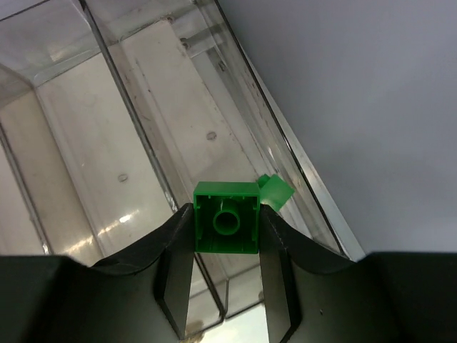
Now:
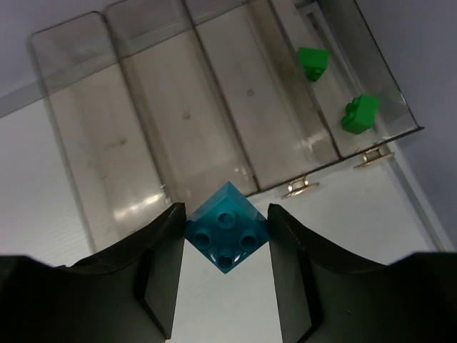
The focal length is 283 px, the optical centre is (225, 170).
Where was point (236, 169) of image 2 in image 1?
hidden
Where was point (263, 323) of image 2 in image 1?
out of view
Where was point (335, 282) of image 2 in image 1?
on the gripper
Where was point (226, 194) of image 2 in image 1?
moved
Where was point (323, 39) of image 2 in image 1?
[227, 90]
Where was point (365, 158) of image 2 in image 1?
hidden
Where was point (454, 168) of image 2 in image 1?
hidden
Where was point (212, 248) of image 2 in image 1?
moved
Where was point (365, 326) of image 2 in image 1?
on the gripper
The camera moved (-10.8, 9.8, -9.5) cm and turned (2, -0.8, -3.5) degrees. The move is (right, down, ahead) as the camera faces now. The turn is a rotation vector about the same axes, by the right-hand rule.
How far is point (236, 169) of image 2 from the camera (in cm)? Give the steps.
Match in image 1: hidden, so can't triangulate
Depth by eye ≈ 31.5 cm
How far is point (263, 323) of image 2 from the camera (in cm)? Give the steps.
Match in image 1: out of view, so can't triangulate
Depth by eye ≈ 29.5 cm
